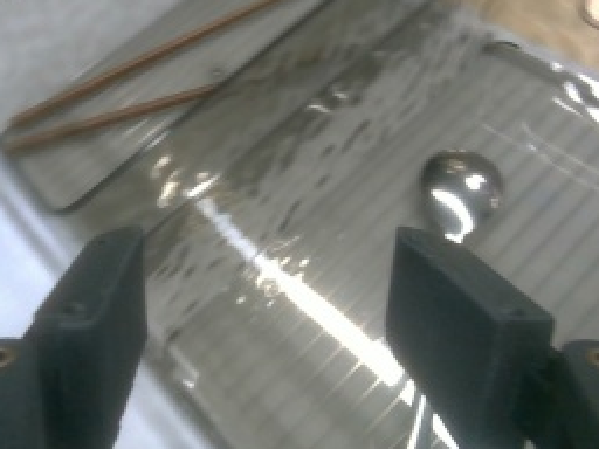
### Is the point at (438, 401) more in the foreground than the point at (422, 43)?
yes

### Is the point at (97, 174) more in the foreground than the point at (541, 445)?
no

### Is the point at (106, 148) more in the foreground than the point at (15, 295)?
no

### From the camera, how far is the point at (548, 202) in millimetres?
258 millimeters

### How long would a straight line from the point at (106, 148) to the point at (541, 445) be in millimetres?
271 millimeters

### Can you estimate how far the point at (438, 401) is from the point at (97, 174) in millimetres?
244 millimeters

